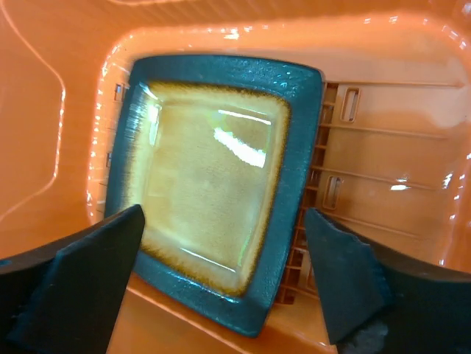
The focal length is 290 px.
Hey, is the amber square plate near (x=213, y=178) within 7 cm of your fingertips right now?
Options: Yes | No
No
